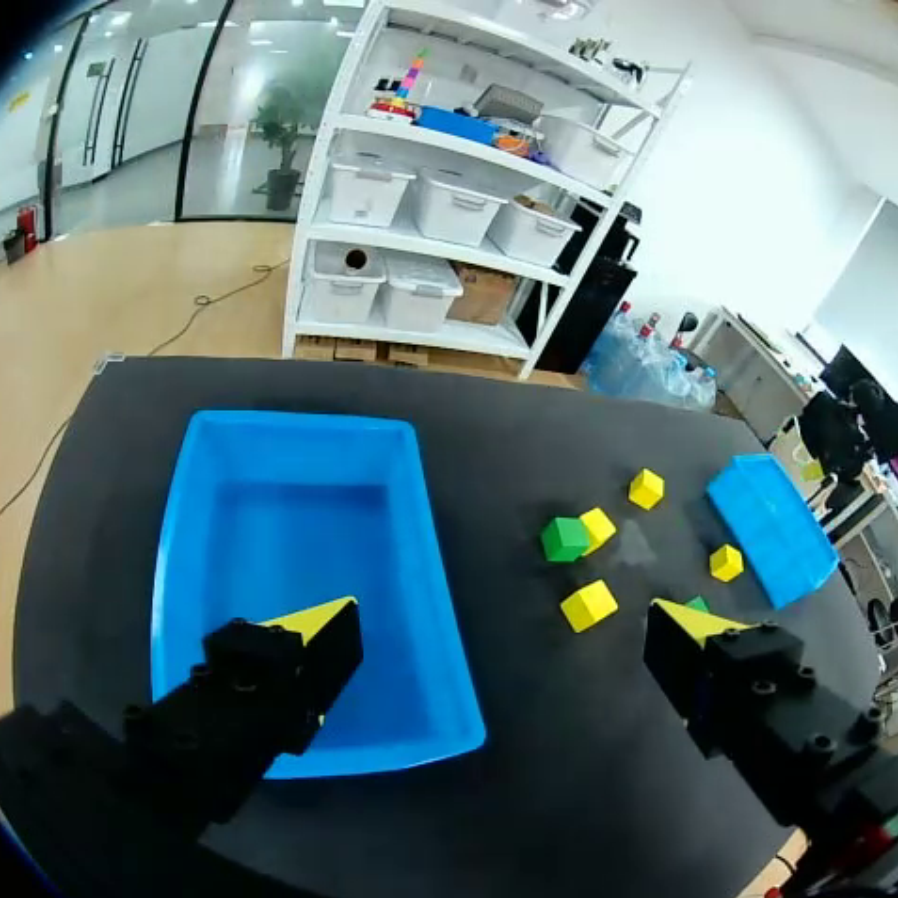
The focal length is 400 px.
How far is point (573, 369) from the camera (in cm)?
211.2
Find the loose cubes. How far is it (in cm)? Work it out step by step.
Position in the image: (590, 605)
Opposite edges: (566, 621), (609, 592)
Span in pixels = √((609 − 566)² + (621 − 592)²) = 52 px
True span ≈ 4.3 cm
Distance from the camera = focal length × true span / span in pixels = 400 × 4.3 / 52 = 33.1 cm
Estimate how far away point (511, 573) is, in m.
0.327
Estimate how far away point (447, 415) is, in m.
0.426
